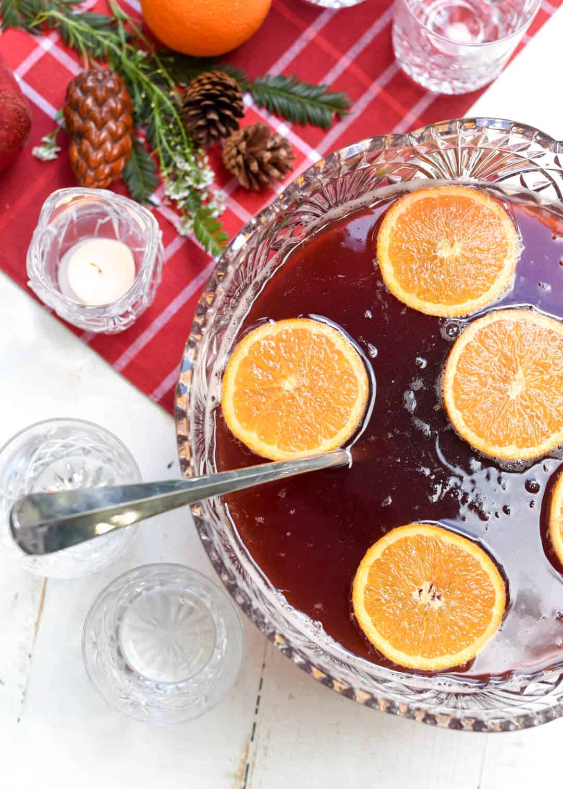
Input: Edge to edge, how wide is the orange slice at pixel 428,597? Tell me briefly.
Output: Around 74 millimetres across.
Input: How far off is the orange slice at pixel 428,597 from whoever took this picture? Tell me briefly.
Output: I'd say 594 millimetres.
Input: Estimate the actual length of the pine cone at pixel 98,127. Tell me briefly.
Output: It measures roughly 61 millimetres.
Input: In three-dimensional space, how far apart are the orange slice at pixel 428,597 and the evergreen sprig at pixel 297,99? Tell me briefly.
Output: Straight line: 270 millimetres.
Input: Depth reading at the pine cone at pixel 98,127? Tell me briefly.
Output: Close to 625 millimetres.
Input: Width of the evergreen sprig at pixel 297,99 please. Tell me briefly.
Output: My estimate is 22 millimetres.
